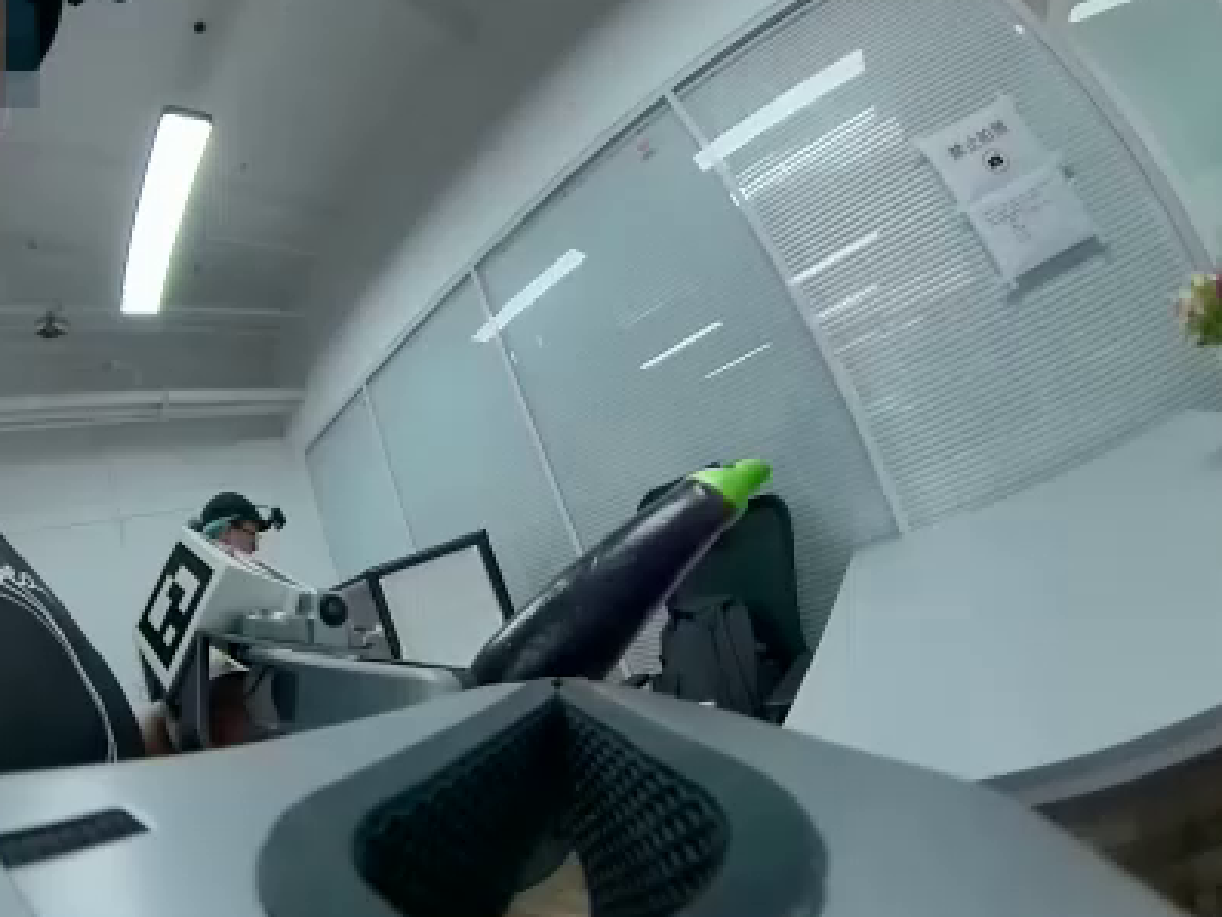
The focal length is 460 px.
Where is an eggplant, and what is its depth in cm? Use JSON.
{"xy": [623, 576], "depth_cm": 15.7}
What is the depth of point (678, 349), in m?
1.575
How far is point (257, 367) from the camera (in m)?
3.572
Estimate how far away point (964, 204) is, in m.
0.978
